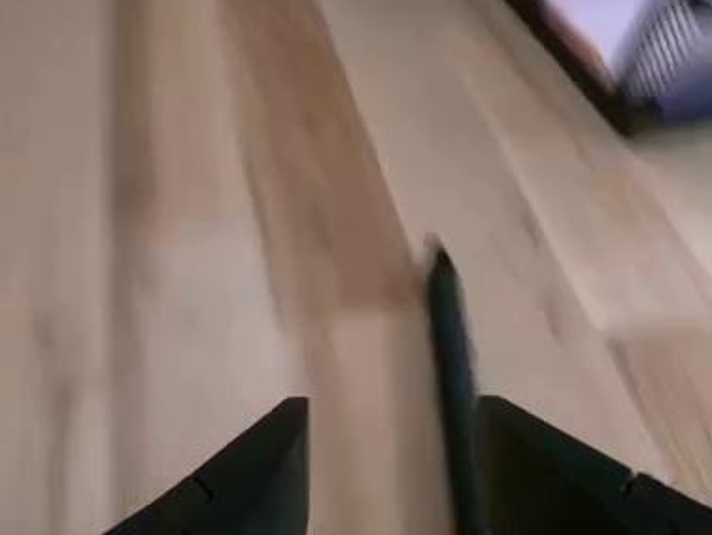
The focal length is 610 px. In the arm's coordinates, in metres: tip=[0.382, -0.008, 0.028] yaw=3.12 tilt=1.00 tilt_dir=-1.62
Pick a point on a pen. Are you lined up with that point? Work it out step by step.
Pen: pixel (456, 473)
Spot straight below the gripper: (386, 501)
Offset right in the image ≈ 0.018 m
Offset up in the image ≈ 0.007 m
Image right, in the arm's axes = (cos(yaw), sin(yaw)) = (cos(3.12), sin(3.12)) = (-1.000, 0.022)
Image up, in the arm's axes = (-sin(yaw), cos(yaw)) = (-0.022, -1.000)
Move = offset right · image right + offset up · image up = 0.018 · (-1.000, 0.022) + 0.007 · (-0.022, -1.000) = (-0.018, -0.007) m
New position = tip + move = (0.382, -0.008) + (-0.018, -0.007) = (0.364, -0.015) m
Distance to move = √((-0.018)² + (-0.007)²) = 0.019 m
Lined up (within 0.02 m)? 0.019 < 0.02, so yes
